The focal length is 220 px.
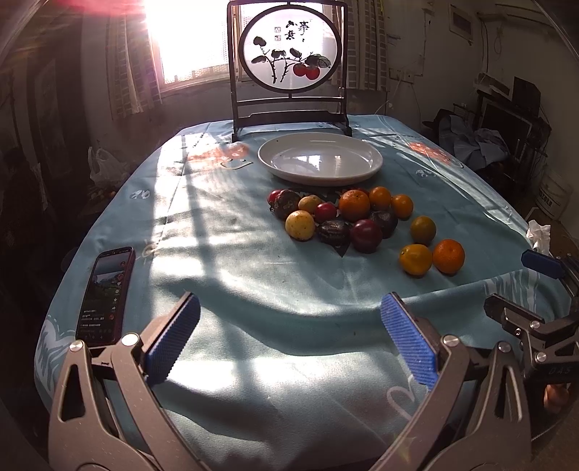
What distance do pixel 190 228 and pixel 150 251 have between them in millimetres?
72

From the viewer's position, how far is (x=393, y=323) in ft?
0.31

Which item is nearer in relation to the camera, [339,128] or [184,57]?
[339,128]

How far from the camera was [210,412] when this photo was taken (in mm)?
117

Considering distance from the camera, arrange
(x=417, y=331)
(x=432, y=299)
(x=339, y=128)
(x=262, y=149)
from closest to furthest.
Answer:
1. (x=417, y=331)
2. (x=432, y=299)
3. (x=262, y=149)
4. (x=339, y=128)

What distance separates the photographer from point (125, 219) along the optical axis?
1.061ft

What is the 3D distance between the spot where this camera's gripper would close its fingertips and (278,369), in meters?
0.08

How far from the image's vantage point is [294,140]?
0.52m

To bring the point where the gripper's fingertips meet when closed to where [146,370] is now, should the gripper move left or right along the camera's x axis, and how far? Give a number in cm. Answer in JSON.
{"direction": "left", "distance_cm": 5.1}

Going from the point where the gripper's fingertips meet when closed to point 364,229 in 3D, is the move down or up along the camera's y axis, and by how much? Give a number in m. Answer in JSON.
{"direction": "up", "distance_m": 0.035}

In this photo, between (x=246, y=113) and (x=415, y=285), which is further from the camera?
(x=246, y=113)

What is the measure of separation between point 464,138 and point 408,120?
17.54 inches

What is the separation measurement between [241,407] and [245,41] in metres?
0.78

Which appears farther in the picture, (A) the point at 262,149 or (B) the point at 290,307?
(A) the point at 262,149

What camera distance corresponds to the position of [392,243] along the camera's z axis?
279 mm

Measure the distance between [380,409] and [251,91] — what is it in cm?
136.4

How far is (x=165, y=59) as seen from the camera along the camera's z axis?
85.3 cm

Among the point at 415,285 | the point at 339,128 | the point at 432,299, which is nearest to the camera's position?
the point at 432,299

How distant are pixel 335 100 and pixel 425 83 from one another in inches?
42.27

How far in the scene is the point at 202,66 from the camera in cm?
94.2

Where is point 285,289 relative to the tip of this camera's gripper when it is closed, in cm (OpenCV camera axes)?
(-0.4, 2.9, 10.2)

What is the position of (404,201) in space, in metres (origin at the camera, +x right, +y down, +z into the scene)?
(0.175, -0.042, 0.306)

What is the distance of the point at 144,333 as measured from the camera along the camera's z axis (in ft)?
0.23

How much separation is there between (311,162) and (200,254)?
298mm

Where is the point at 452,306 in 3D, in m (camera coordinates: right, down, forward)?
(0.170, 0.080, 0.177)

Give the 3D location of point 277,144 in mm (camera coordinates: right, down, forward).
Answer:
(-29, -199, 493)

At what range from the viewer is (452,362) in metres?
0.05
